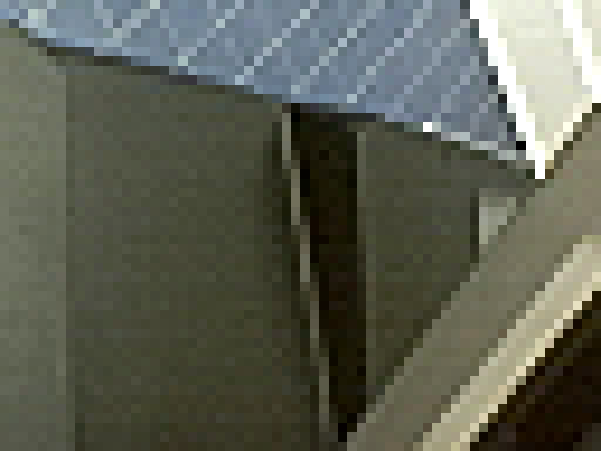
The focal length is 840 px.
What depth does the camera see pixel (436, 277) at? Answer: 55.7 centimeters
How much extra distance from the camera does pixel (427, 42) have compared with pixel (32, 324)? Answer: 68.1 centimeters
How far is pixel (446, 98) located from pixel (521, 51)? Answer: 13.0 centimeters
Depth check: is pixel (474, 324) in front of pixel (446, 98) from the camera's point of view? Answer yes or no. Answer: Yes
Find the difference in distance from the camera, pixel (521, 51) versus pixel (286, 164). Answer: 58.9 centimeters
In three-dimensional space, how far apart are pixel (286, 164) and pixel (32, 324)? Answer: 20.8 centimeters
